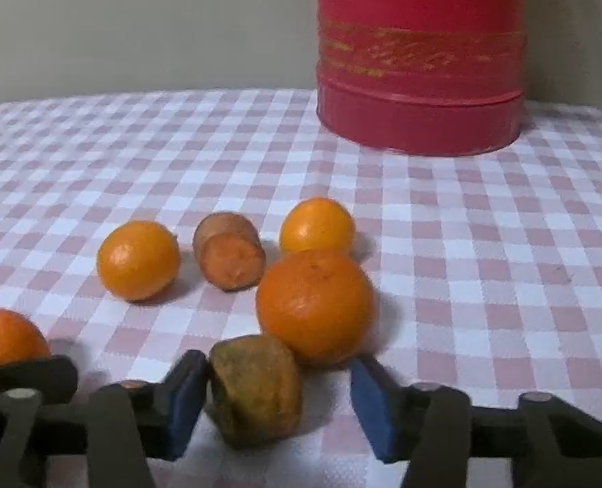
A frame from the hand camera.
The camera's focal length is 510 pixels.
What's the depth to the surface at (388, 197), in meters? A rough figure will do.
Somewhere near 0.27 m.
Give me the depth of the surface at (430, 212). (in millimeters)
About 260 mm from the camera.
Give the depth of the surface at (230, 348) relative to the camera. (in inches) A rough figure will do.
Depth: 5 in.
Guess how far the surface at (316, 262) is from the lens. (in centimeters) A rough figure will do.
Somewhere near 17 cm.
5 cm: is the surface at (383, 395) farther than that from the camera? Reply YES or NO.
YES
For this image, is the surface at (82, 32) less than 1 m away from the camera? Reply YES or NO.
YES
